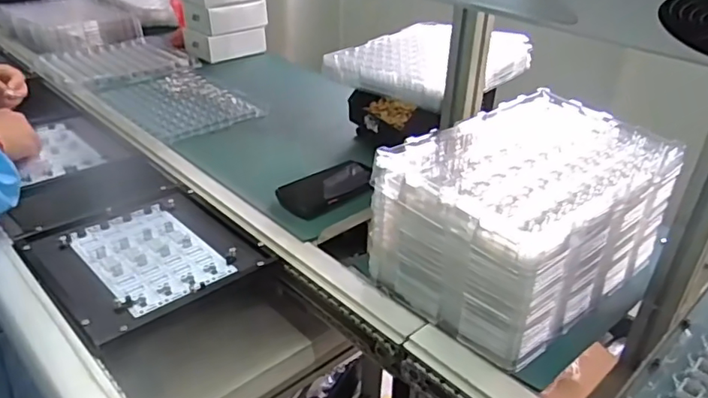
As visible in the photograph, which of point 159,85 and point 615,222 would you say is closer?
point 615,222

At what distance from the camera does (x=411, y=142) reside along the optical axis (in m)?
0.64

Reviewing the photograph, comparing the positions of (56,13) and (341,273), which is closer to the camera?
(341,273)

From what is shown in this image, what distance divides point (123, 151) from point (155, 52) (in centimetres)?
51.3

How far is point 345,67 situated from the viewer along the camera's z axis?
903 millimetres

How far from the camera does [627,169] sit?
24.60 inches

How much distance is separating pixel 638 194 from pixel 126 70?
110.4 cm

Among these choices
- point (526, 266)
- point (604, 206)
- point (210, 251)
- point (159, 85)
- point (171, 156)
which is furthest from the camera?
point (159, 85)

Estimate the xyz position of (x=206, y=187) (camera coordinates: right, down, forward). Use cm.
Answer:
(-22.3, -1.6, 85.7)

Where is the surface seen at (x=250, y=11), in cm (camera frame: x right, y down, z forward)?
(-24.6, -44.7, 137.5)

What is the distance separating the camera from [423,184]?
1.867 ft

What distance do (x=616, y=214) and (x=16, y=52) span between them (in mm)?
1404

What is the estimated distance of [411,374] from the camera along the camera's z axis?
579mm

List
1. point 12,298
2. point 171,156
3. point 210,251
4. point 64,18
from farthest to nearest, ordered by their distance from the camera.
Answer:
1. point 64,18
2. point 171,156
3. point 210,251
4. point 12,298

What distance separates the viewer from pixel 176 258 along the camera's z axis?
0.71 metres

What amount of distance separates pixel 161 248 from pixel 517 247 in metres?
0.46

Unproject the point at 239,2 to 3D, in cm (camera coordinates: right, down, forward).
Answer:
(-26.6, -46.0, 135.2)

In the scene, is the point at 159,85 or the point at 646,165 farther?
the point at 159,85

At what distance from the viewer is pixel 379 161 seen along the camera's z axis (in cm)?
60.6

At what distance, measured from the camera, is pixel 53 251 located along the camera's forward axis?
28.16 inches

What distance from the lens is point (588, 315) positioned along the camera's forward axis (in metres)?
0.63

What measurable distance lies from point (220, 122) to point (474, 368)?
704 millimetres

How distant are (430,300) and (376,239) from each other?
0.325ft
